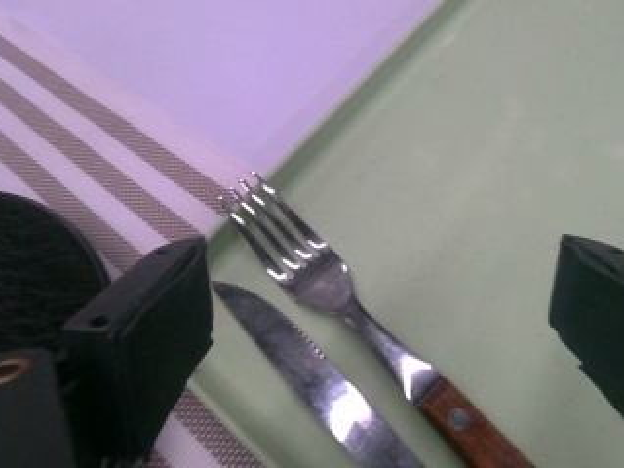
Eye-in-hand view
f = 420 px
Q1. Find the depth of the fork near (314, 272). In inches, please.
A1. 6.5 inches

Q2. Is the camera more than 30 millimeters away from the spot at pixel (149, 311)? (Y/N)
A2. Y

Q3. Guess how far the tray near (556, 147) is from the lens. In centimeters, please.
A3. 17.4 centimeters

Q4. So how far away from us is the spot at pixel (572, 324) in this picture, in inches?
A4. 3.4 inches

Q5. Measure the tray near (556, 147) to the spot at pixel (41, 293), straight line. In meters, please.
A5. 0.216 meters

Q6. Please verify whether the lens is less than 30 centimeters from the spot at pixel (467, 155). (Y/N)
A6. Y

